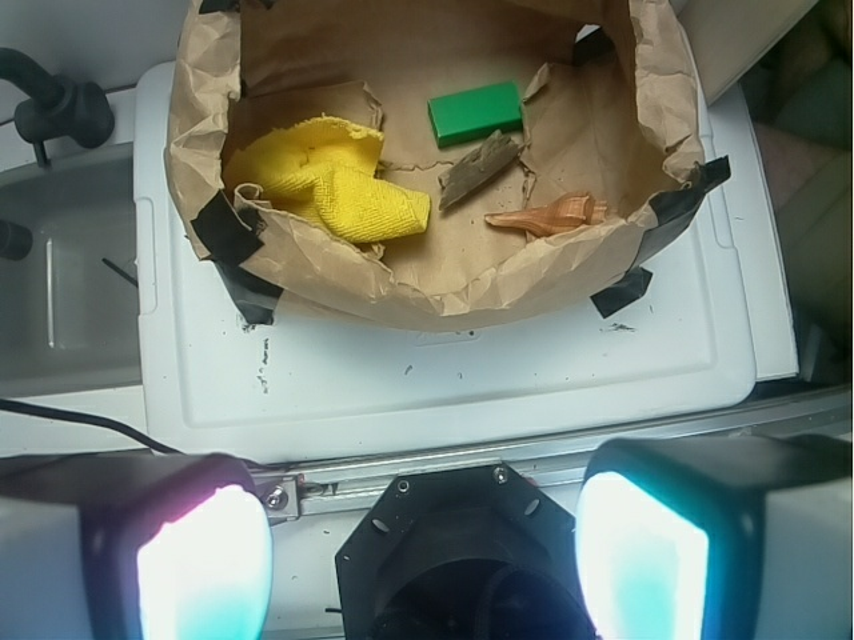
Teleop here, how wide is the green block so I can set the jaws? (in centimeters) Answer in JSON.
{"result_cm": 3.4}
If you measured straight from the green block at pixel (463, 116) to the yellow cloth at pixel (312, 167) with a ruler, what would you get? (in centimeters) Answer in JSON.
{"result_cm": 11.1}
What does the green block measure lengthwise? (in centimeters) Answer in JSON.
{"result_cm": 6.0}
